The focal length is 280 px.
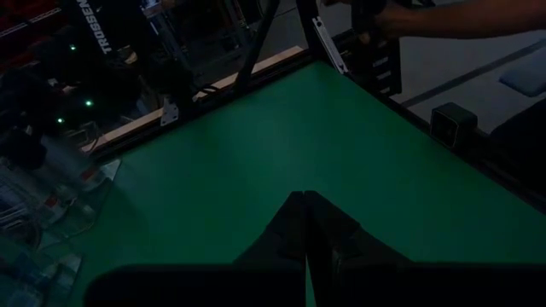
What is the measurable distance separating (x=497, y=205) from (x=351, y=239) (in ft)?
1.04

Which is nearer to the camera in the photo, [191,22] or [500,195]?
[500,195]

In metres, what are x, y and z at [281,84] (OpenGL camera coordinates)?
(0.015, 0.175, -0.678)

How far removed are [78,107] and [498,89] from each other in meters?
1.97

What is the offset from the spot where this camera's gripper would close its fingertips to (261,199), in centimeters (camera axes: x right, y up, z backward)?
(-3.0, -4.7, -30.6)

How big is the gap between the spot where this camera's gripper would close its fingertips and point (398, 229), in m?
0.25

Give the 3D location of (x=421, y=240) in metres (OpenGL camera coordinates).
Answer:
(0.156, -0.089, -0.292)

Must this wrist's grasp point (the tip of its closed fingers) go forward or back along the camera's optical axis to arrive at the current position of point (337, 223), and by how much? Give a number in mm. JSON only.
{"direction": "back", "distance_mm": 34}

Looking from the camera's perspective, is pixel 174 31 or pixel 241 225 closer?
pixel 241 225

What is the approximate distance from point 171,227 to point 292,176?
208 mm

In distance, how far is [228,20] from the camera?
316.7cm

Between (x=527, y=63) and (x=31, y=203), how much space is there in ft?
3.58

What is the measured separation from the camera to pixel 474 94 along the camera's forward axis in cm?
160.0

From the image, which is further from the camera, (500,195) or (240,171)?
(240,171)

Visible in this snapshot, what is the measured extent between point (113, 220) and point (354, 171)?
434 mm

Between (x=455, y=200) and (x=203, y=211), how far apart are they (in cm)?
34.5

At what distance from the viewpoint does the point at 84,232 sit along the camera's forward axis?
50.4 cm

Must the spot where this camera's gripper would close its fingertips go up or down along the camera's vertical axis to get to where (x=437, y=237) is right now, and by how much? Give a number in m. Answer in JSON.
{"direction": "down", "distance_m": 0.067}

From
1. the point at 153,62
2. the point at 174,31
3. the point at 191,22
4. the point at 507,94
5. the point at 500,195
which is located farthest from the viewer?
the point at 191,22

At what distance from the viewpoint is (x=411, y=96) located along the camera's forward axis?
1.78 meters

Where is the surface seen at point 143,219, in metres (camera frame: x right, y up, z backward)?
(-0.226, -0.109, -0.474)

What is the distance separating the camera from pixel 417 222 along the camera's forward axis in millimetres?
308

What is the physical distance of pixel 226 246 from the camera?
1.229 feet

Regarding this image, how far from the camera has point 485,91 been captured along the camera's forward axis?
158.0 cm

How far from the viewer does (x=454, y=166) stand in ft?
1.13

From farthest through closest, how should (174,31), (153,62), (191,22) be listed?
(191,22)
(174,31)
(153,62)

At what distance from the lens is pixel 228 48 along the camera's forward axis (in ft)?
10.83
